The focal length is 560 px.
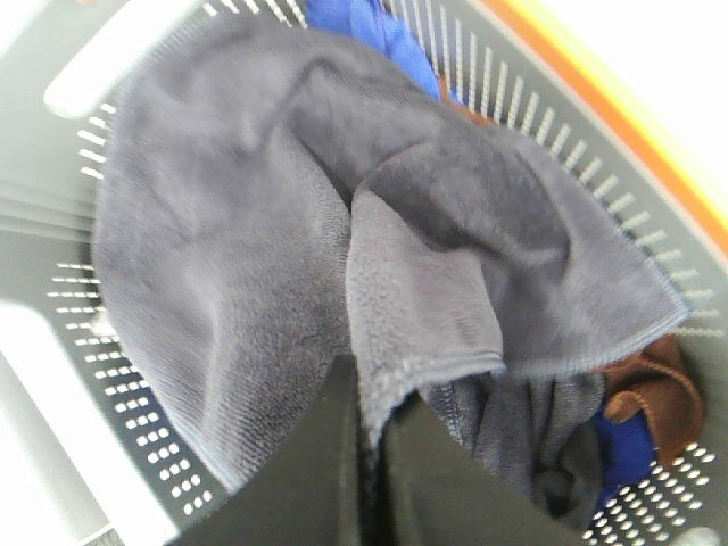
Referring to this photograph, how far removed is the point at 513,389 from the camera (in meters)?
0.32

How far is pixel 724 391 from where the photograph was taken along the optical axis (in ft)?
0.95

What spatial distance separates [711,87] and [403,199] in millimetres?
240

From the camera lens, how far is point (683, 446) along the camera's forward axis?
11.56 inches

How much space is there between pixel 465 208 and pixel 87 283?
0.22 metres

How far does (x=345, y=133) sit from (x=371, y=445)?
0.783 feet

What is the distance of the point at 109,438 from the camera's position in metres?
0.27

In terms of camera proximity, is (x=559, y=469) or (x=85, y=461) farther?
(x=85, y=461)

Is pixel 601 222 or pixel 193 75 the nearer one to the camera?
pixel 601 222

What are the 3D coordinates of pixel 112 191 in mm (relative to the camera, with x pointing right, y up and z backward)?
(-140, 32, -318)

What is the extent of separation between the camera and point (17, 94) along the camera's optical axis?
283 mm

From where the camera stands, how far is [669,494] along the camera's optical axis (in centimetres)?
27.7

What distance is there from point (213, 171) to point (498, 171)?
0.496 feet

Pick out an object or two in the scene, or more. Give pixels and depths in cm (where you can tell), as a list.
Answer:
- brown cloth [654,393]: 29.9 cm
- bright blue cloth [364,27]: 32.6 cm
- grey perforated plastic basket [68,342]: 28.7 cm
- large dark navy-charcoal terry towel [251,262]

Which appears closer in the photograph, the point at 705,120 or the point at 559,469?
the point at 559,469

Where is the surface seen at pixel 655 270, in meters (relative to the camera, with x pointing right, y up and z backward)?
(0.138, -0.010, -0.267)

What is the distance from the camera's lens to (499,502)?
0.07m

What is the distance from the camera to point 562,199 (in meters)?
0.28
